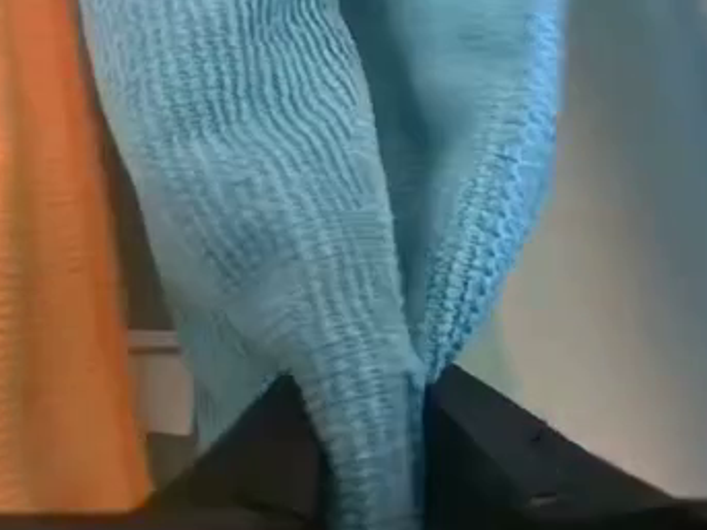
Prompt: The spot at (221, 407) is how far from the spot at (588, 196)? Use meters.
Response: 0.102

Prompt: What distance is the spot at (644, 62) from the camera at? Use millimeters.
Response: 169

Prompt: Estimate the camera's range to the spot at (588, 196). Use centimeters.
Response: 16.2

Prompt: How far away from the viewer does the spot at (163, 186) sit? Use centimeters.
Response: 9.7

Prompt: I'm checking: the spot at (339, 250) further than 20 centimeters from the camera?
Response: no

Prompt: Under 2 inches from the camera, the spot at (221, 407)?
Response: no

